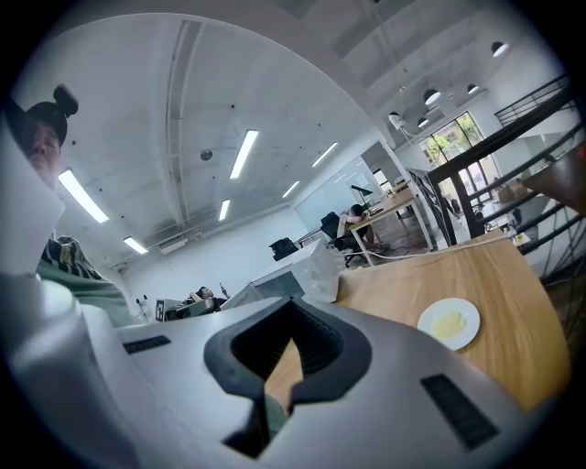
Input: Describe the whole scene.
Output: This is a tilted wide-angle view of a bright indoor room with white walls and a high ceiling, seen past a grey gripper with black jaws. A white plate with something pale yellow on it sits on a wooden table, next to a white boxy object. A person in a dark cap is at the left, and other people, desks, chairs and a dark railing are further back.
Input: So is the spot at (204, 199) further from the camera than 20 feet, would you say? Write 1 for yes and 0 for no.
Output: 0
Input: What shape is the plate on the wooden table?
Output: Round
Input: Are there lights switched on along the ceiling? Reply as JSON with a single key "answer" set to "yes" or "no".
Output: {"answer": "yes"}
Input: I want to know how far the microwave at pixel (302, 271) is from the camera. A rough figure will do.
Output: ~2 feet
